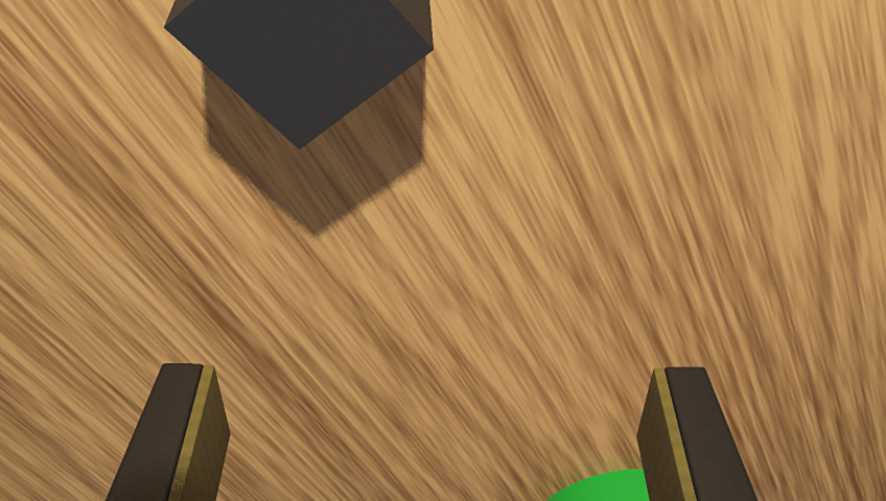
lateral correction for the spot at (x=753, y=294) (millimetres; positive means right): 120
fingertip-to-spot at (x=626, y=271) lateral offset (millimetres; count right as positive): 69
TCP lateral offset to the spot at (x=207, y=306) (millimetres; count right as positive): -86
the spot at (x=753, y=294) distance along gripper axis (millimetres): 156
